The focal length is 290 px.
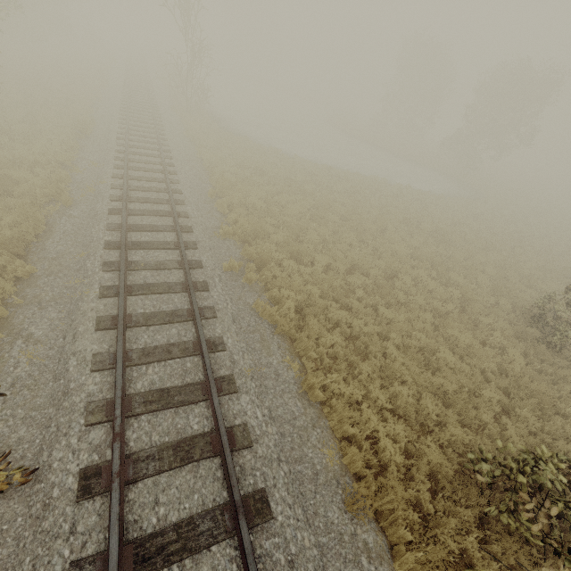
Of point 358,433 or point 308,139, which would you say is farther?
point 308,139

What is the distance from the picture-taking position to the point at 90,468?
4.11 meters

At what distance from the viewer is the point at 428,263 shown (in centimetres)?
1262

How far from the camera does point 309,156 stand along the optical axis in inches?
971

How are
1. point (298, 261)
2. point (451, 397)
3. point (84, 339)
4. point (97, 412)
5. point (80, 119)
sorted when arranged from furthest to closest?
point (80, 119) → point (298, 261) → point (451, 397) → point (84, 339) → point (97, 412)

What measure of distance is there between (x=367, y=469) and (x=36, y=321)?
23.5 ft

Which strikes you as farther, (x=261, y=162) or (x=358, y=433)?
(x=261, y=162)

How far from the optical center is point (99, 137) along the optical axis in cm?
1459

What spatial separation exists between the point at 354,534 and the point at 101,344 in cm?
560

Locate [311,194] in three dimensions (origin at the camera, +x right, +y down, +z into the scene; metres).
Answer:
(1.49, -5.12, 16.14)

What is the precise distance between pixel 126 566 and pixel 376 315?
8.30 meters

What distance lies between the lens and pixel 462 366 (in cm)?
795

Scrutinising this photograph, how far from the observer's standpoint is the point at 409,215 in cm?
1752

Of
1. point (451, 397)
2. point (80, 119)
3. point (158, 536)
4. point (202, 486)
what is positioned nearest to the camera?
point (158, 536)

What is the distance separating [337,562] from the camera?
4.13 meters

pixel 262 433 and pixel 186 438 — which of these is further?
pixel 262 433

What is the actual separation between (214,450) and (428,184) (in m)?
30.3

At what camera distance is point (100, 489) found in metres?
3.96

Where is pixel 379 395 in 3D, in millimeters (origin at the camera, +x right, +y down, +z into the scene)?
(2128, 2491, 6453)

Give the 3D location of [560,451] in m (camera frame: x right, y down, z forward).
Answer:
(6.69, 4.02, 6.94)

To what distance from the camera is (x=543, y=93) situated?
28.4 metres
